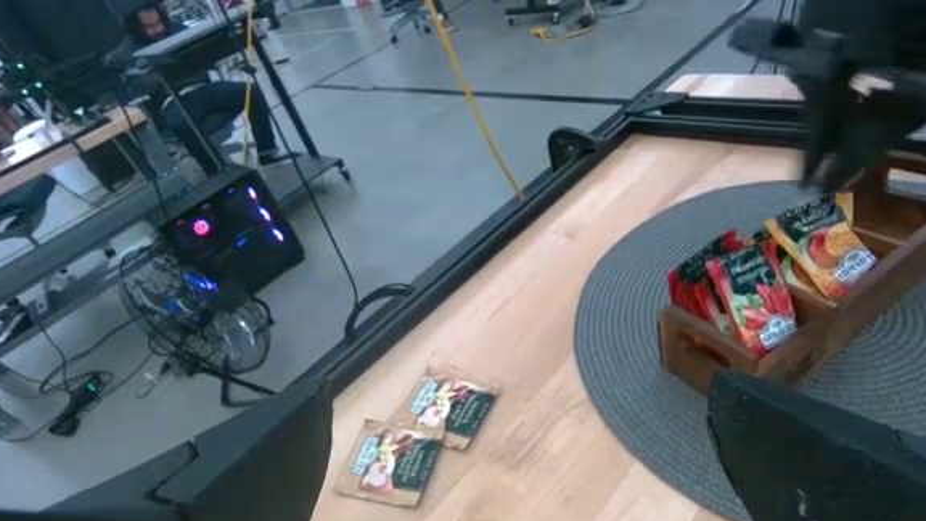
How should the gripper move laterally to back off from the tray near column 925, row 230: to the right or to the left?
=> Left.
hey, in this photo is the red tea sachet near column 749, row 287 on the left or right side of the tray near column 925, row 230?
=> Left.
